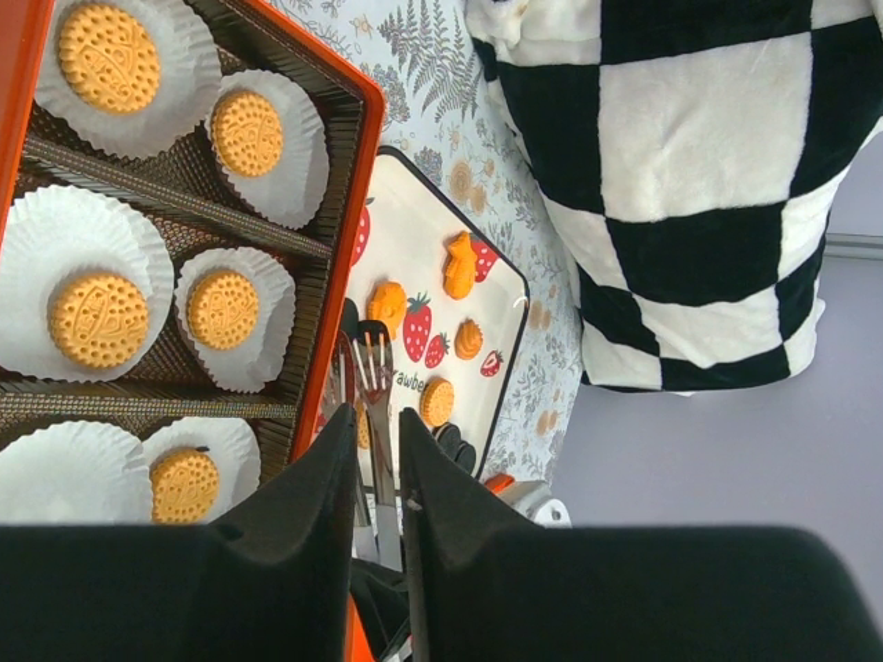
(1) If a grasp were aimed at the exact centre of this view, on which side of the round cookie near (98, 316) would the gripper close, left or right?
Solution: right
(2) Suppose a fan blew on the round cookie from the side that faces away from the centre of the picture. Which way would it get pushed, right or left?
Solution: right
